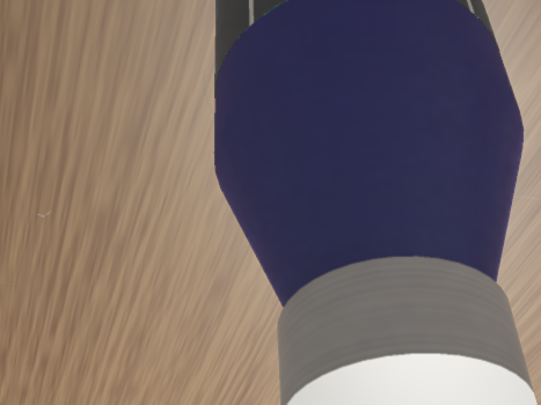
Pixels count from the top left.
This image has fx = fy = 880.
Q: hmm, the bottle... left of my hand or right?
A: I'd say right.
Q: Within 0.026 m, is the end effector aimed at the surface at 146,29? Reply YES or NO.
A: NO
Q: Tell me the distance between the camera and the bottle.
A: Around 0.11 m.
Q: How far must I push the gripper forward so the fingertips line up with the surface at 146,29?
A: Roughly 0.12 m.
